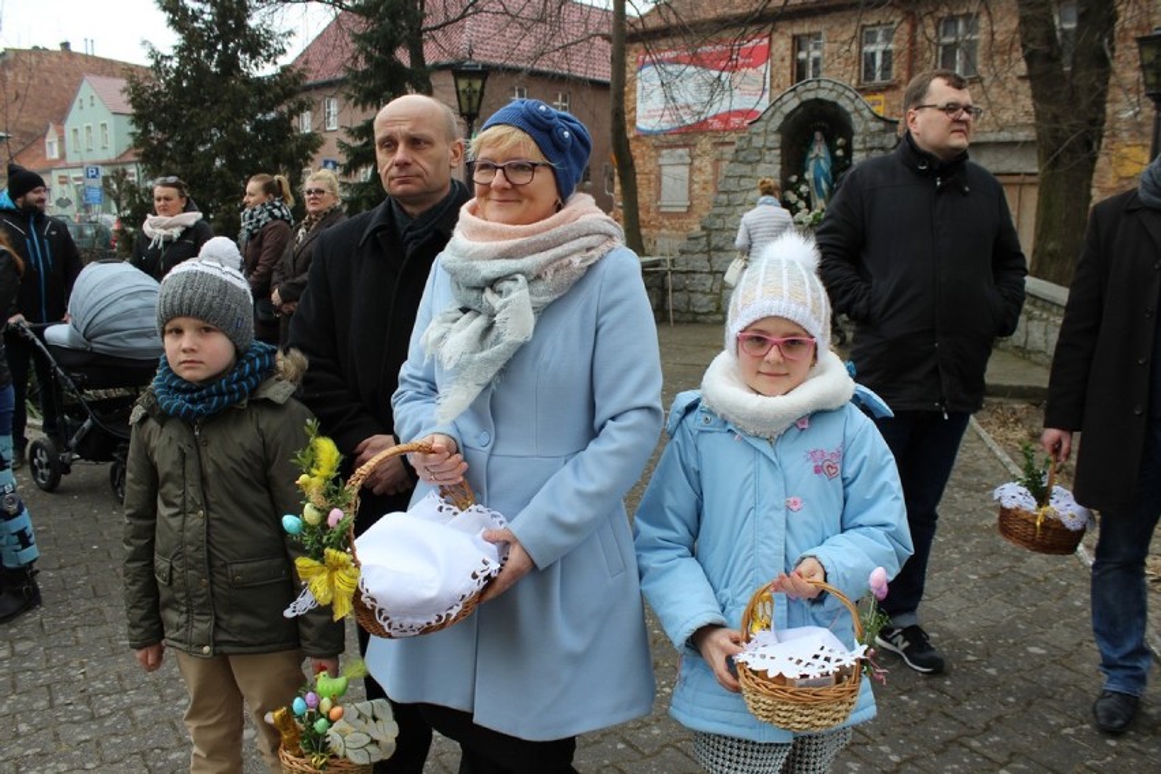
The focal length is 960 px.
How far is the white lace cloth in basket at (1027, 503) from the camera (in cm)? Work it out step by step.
Edges: (993, 491), (1090, 523)
Physical size ≈ 39.7 cm
Size in the image = √((1090 − 993)² + (523 − 491)²) = 102 px
Depth = focal length × physical size ÷ size in the image = 960 × 39.7 ÷ 102 = 373.6 cm
